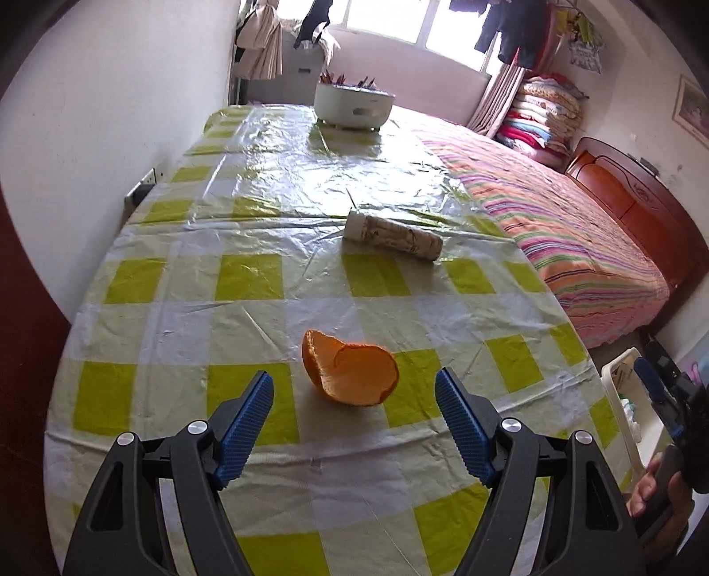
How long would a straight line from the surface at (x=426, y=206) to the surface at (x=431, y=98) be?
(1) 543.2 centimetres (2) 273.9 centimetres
(2) 273.9 centimetres
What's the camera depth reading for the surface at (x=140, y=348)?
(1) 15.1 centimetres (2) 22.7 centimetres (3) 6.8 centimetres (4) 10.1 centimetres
(1) 15.1 centimetres
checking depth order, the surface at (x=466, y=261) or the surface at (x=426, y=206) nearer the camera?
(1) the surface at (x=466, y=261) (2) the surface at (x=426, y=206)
(1) the surface at (x=466, y=261)
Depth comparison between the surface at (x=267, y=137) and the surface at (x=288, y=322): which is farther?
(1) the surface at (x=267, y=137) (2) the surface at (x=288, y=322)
(1) the surface at (x=267, y=137)
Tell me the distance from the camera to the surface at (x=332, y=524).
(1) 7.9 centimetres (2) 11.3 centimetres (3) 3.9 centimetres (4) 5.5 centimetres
(2) 11.3 centimetres
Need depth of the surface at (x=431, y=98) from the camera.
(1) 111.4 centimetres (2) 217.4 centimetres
(2) 217.4 centimetres
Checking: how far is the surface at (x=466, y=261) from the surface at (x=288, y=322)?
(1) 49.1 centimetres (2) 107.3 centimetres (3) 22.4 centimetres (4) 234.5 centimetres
(3) 22.4 centimetres
